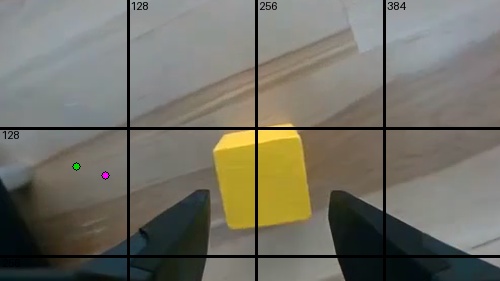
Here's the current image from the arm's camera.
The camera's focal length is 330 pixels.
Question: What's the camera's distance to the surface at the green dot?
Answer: 143 mm

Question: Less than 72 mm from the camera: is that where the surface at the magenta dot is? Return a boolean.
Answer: false

